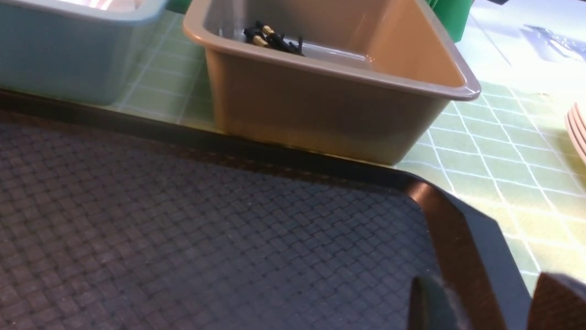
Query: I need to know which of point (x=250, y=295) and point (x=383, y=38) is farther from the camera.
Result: Point (x=383, y=38)
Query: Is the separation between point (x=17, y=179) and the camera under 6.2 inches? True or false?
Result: False
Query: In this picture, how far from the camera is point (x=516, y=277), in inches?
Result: Around 11 inches
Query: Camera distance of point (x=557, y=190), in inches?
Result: Around 17 inches
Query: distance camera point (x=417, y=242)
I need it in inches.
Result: Around 13 inches
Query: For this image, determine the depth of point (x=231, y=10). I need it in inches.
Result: Around 20 inches
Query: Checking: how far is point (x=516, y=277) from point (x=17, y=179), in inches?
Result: Around 12 inches
